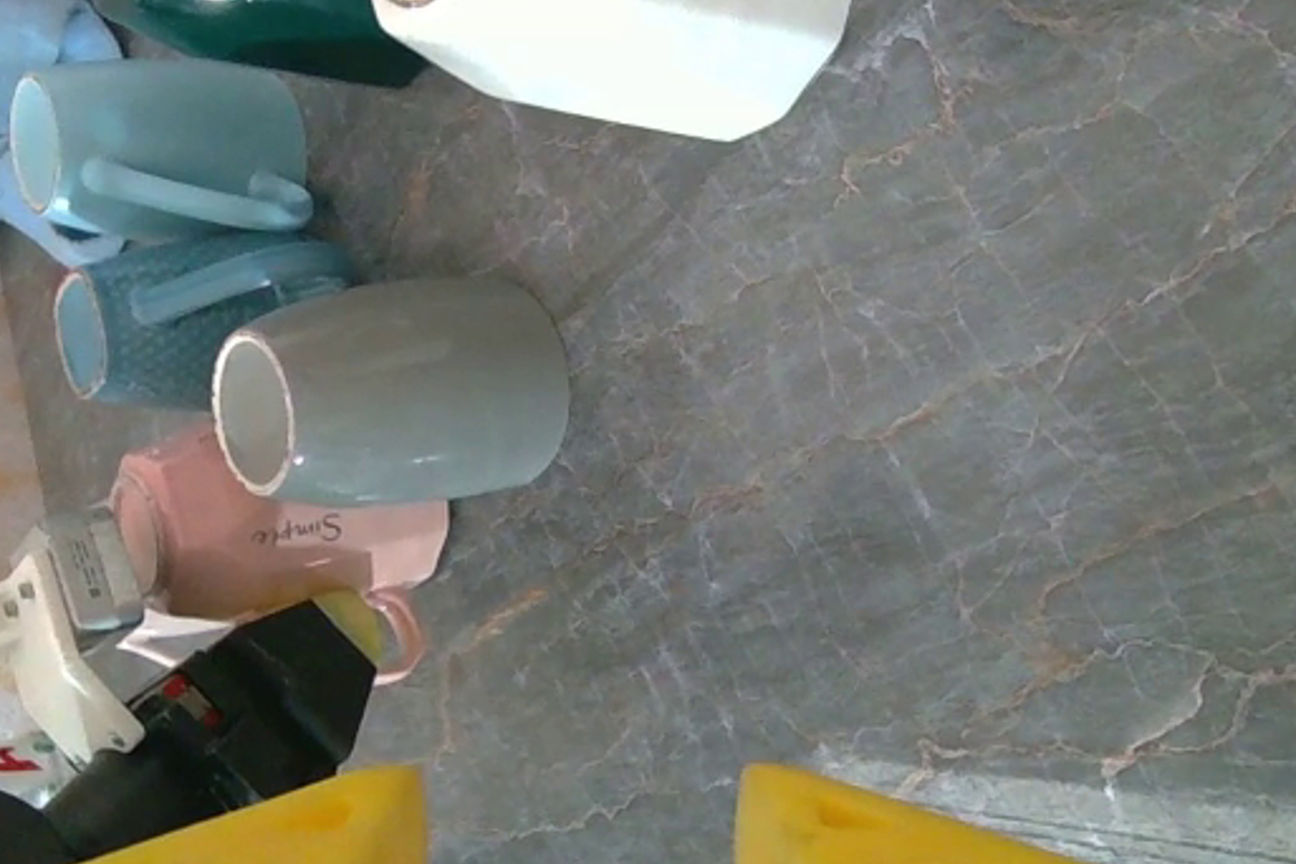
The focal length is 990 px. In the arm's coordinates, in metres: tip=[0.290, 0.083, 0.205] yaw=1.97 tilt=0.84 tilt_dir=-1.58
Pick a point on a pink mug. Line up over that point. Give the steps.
Pink mug: pixel (276, 552)
Where the gripper would land: (1173, 504)
Offset right in the picture ≈ -0.262 m
Offset up in the picture ≈ -0.045 m
Picture right, in the arm's axes = (cos(yaw), sin(yaw)) = (cos(1.97), sin(1.97)) = (-0.389, 0.921)
Picture up, in the arm's axes = (-sin(yaw), cos(yaw)) = (-0.921, -0.389)
Move = offset right × picture right + offset up × picture up = -0.262 × (-0.389, 0.921) + (-0.045) × (-0.921, -0.389) = (0.143, -0.224) m
Goal = tip + move = (0.290, 0.083) + (0.143, -0.224) = (0.433, -0.141) m
Length of the move = √(0.143² + (-0.224)²) = 0.266 m
Already lined up (within 0.02 m)? 0.266 ≥ 0.02, so no
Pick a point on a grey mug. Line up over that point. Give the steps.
Grey mug: pixel (395, 410)
Where the gripper would land: (1173, 504)
Offset right in the picture ≈ -0.196 m
Offset up in the picture ≈ 0.011 m
Picture right, in the arm's axes = (cos(yaw), sin(yaw)) = (cos(1.97), sin(1.97)) = (-0.389, 0.921)
Picture up, in the arm's axes = (-sin(yaw), cos(yaw)) = (-0.921, -0.389)
Move = offset right × picture right + offset up × picture up = -0.196 × (-0.389, 0.921) + 0.011 × (-0.921, -0.389) = (0.066, -0.185) m
Goal = tip + move = (0.290, 0.083) + (0.066, -0.185) = (0.356, -0.102) m
Length of the move = √(0.066² + (-0.185)²) = 0.196 m
Already lined up (within 0.02 m)? 0.196 ≥ 0.02, so no
